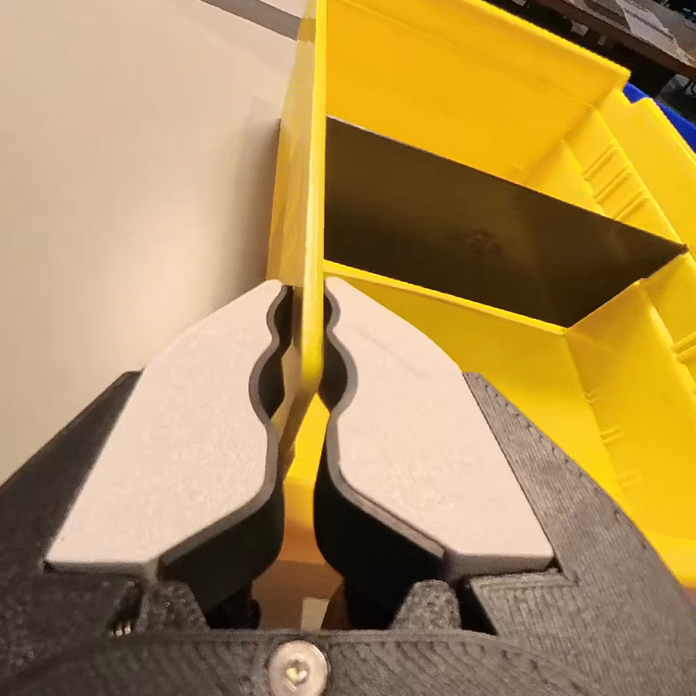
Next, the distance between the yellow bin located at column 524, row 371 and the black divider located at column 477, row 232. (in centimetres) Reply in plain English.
distance from the yellow bin located at column 524, row 371 to the black divider located at column 477, row 232 is roughly 8.0 centimetres
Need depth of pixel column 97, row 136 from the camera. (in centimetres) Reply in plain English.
Along the camera's viewing axis, pixel column 97, row 136 is 25.0 centimetres out.
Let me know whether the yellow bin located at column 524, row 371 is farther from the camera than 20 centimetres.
yes
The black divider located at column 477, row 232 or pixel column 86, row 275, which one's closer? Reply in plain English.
Of pixel column 86, row 275 and the black divider located at column 477, row 232, the lower depth value goes to pixel column 86, row 275.
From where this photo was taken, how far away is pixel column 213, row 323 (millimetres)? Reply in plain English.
The depth of pixel column 213, row 323 is 106 millimetres.
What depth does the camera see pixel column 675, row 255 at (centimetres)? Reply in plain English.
The distance from the camera to pixel column 675, row 255 is 26.3 centimetres.
